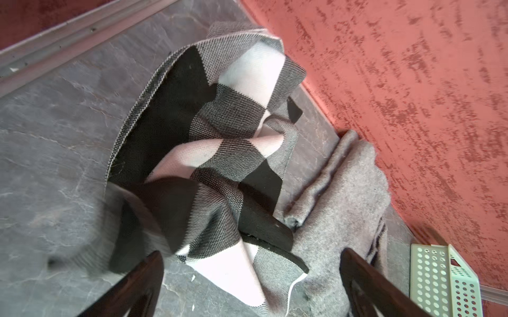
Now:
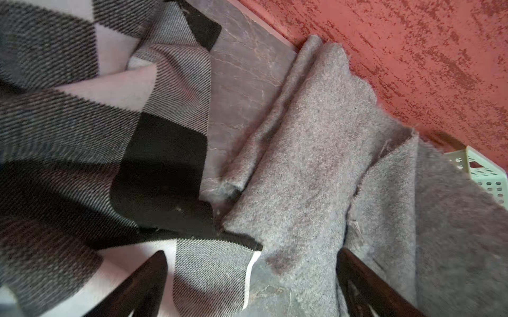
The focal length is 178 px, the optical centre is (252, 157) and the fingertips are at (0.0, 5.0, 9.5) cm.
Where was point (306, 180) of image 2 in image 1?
[341, 232]
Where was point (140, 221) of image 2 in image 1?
[244, 226]
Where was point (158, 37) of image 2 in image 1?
[273, 112]
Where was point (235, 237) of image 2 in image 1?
[294, 258]
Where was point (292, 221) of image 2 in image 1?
[329, 259]
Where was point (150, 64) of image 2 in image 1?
[277, 132]
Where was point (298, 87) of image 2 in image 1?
[340, 163]
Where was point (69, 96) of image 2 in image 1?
[252, 146]
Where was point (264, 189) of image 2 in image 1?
[317, 230]
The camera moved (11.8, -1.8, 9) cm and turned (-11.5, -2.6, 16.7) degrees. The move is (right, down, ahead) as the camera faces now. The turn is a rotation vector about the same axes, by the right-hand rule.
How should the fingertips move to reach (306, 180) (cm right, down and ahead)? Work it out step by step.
Same point in image 1: (341, 232)
Lens distortion: small
Without the rotation = (341, 232) rotated by (11.5, 2.6, -16.7) degrees = (359, 166)
Shift in x = 359 - 306 = 53 px
Pixels from centre = 359 - 252 = 107 px
Depth = (focal length * move right - pixels from centre * move ahead) / shift = (178 * 11.8 - 107 * 9) / 53 = (2100.4 - 963) / 53 = 1137.4 / 53 = 21.5 cm
Right of the camera ≈ 6.6 cm
Down from the camera ≈ 2.6 cm
Offset = (right, down, depth) - fingertips = (6.6, 2.6, 21.5) - (0.0, 5.0, 9.5) = (6.6, -2.4, 12.0) cm
Would the fingertips close on that exact spot? no
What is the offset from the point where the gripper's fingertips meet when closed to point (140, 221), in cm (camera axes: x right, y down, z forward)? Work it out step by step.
Same point in image 1: (244, 226)
Lens distortion: small
Without the rotation = (244, 226) rotated by (11.5, 2.6, -16.7) degrees = (266, 186)
Shift in x = 266 - 140 = 126 px
Pixels from centre = 266 - 252 = 14 px
Depth = (focal length * move right - pixels from centre * move ahead) / shift = (178 * 11.8 - 14 * 9) / 126 = (2100.4 - 126) / 126 = 1974.4 / 126 = 15.7 cm
Right of the camera ≈ -9.9 cm
Down from the camera ≈ 5.3 cm
Offset = (right, down, depth) - fingertips = (-9.9, 5.3, 15.7) - (0.0, 5.0, 9.5) = (-9.9, 0.3, 6.2) cm
Would the fingertips close on that exact spot? no
